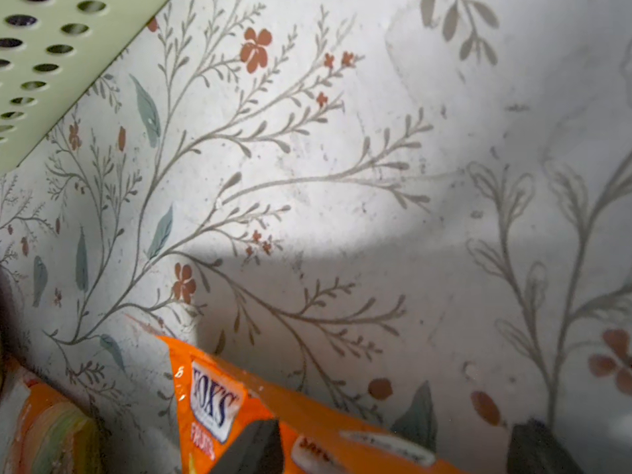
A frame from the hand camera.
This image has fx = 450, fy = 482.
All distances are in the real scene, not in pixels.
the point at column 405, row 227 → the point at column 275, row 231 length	49mm.
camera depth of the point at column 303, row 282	141mm.
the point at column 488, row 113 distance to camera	92mm.
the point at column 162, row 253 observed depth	202mm.
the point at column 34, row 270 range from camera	302mm.
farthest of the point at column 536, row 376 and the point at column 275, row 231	The point at column 275, row 231.
